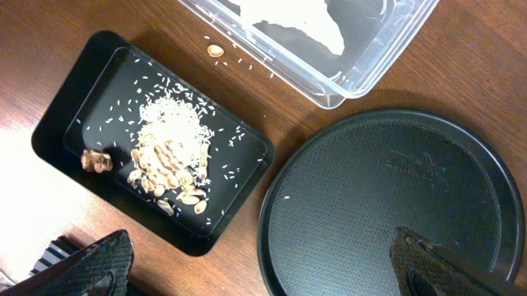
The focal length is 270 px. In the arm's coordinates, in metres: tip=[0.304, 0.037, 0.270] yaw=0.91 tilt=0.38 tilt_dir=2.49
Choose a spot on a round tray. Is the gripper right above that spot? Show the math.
Round tray: at (394, 169)
Where the gripper would land: (264, 157)
Gap right in the image ≈ 0.184 m
Gap up in the image ≈ -0.015 m
Image right, in the arm's axes = (cos(yaw), sin(yaw)) = (cos(0.91), sin(0.91)) = (0.614, 0.790)
Image up, in the arm's axes = (-sin(yaw), cos(yaw)) = (-0.790, 0.614)
Move = gap right × image right + gap up × image up = 0.184 × (0.614, 0.790) + (-0.015) × (-0.790, 0.614) = (0.125, 0.136) m
New position = tip + move = (0.304, 0.037) + (0.125, 0.136) = (0.429, 0.173) m
Distance to move = √(0.125² + 0.136²) = 0.185 m
Lined up (within 0.02 m)? 0.185 ≥ 0.02, so no
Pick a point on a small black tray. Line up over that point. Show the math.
Small black tray: at (112, 64)
Where the gripper would land: (264, 157)
Gap right in the image ≈ -0.209 m
Gap up in the image ≈ 0.126 m
Image right, in the arm's axes = (cos(yaw), sin(yaw)) = (cos(0.91), sin(0.91)) = (0.614, 0.790)
Image up, in the arm's axes = (-sin(yaw), cos(yaw)) = (-0.790, 0.614)
Move = gap right × image right + gap up × image up = -0.209 × (0.614, 0.790) + 0.126 × (-0.790, 0.614) = (-0.228, -0.088) m
New position = tip + move = (0.304, 0.037) + (-0.228, -0.088) = (0.076, -0.051) m
Distance to move = √((-0.228)² + (-0.088)²) = 0.244 m
Lined up already (within 0.02 m)? 0.244 ≥ 0.02, so no
